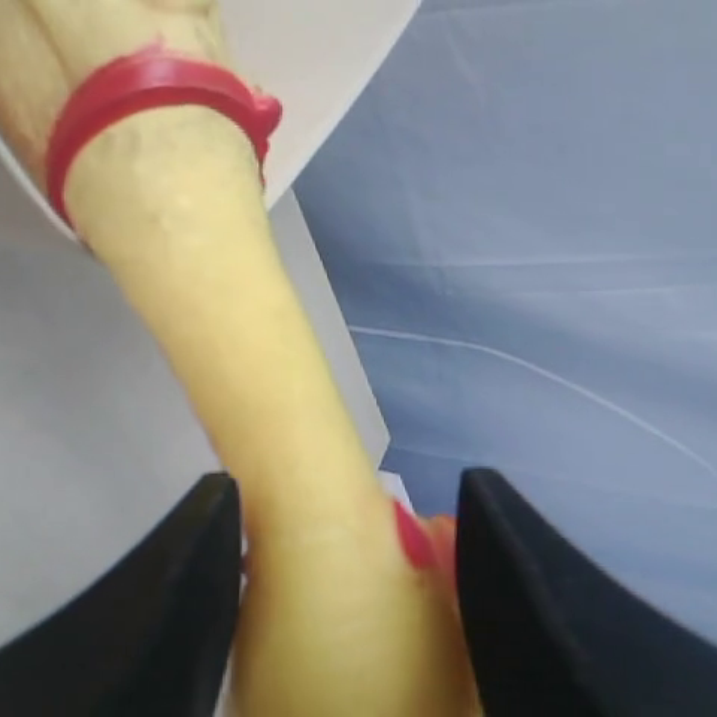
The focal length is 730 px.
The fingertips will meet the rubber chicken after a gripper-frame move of zero centimetres to the right, zero centimetres down and two centimetres back.
